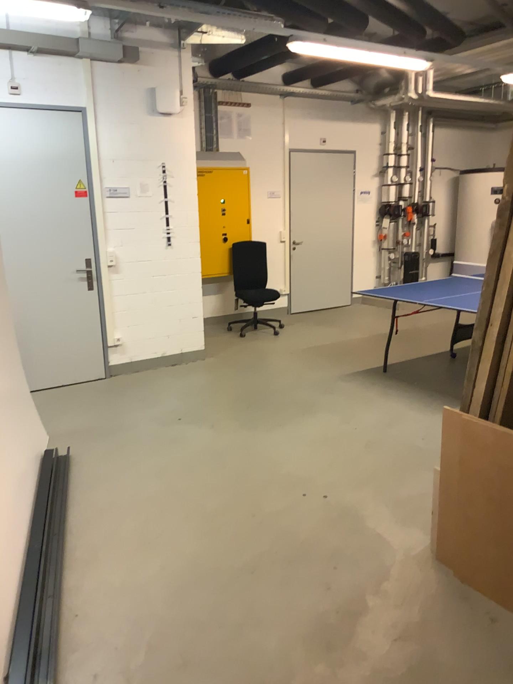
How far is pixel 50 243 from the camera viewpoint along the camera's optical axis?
474cm

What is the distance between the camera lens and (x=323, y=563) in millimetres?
2461

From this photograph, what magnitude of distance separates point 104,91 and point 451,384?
3.85 meters

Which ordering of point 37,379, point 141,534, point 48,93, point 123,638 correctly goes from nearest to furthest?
point 123,638, point 141,534, point 48,93, point 37,379

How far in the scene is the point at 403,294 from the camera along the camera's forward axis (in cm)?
489

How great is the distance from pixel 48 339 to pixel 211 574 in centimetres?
309

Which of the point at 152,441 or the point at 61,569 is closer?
the point at 61,569

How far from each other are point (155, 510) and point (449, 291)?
3.17m

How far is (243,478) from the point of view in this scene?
3.25 m

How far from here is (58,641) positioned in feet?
6.71

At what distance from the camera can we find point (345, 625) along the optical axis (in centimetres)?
210

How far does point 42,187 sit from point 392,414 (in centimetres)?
331

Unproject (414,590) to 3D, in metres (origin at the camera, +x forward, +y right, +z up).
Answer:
(2.29, 0.64, -1.03)

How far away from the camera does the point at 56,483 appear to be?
125 inches

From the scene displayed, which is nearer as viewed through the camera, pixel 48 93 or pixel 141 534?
pixel 141 534

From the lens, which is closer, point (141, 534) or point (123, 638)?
point (123, 638)

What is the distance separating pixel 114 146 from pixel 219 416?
258 cm

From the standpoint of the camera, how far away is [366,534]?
2.67 meters

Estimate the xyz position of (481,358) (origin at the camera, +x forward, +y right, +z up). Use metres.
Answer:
(2.25, 0.89, -0.09)

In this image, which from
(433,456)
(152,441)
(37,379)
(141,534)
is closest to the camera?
(141,534)

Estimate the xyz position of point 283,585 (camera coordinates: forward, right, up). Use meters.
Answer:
(2.33, 0.11, -1.03)

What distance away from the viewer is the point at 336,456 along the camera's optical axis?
11.4 feet

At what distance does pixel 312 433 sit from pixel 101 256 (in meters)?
2.45
